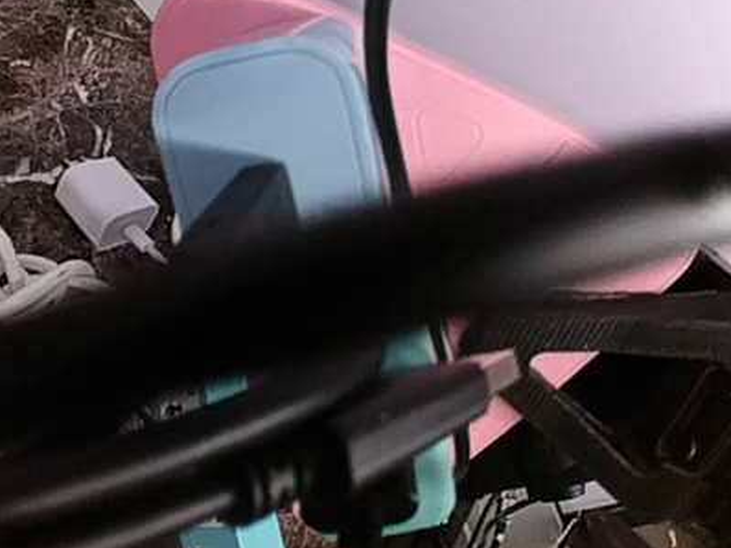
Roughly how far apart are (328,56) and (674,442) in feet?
0.455

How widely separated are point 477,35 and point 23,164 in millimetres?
546

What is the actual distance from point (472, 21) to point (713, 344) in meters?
0.635

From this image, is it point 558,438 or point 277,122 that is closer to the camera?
point 277,122

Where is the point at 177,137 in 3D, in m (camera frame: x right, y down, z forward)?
(-0.025, -0.018, 0.079)

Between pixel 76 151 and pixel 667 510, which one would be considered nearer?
pixel 667 510

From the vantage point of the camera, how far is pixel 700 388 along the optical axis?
0.150 metres

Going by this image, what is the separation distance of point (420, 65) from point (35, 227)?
10.53 inches

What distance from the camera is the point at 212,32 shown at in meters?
0.111

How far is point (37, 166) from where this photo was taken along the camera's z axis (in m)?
0.318

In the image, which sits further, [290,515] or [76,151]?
[290,515]

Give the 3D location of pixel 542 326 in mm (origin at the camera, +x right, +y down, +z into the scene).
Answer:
(40, 12, 140)

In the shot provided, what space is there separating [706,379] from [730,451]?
2.2 centimetres

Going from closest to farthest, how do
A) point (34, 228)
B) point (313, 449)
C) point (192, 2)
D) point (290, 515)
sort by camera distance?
1. point (313, 449)
2. point (192, 2)
3. point (34, 228)
4. point (290, 515)

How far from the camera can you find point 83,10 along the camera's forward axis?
37.4 cm

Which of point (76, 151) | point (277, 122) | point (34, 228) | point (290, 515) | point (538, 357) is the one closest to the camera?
point (277, 122)

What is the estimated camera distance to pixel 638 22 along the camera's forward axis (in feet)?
2.020

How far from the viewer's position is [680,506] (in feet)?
0.492

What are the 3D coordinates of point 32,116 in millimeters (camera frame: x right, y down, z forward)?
(-192, -87, 321)

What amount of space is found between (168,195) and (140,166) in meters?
0.027

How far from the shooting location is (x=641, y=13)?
24.02 inches

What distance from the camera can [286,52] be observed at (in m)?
0.075

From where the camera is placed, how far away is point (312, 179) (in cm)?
8.1
